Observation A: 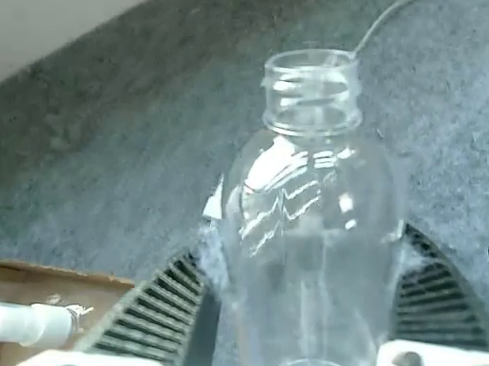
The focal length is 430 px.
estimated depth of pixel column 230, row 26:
403 millimetres
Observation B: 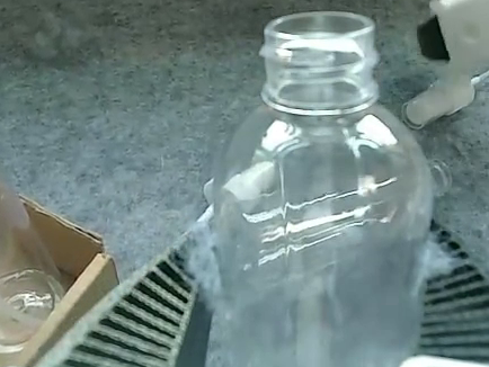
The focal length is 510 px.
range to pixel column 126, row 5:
363 millimetres
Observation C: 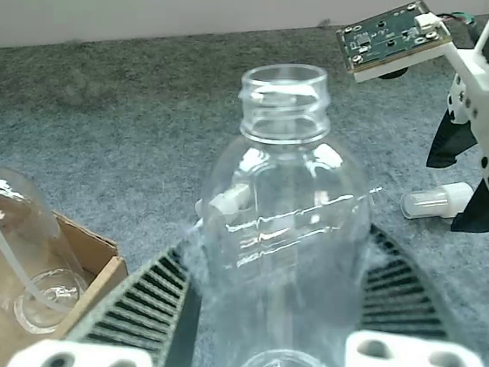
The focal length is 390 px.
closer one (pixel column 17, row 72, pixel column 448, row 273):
pixel column 448, row 273
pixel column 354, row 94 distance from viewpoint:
356 millimetres
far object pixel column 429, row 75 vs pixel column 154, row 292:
pixel column 429, row 75
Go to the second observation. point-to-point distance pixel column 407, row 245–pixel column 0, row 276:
154 millimetres
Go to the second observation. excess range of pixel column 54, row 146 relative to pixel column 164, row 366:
188 millimetres
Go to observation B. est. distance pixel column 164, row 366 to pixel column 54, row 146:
215 millimetres
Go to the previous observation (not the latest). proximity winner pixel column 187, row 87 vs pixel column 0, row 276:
pixel column 0, row 276
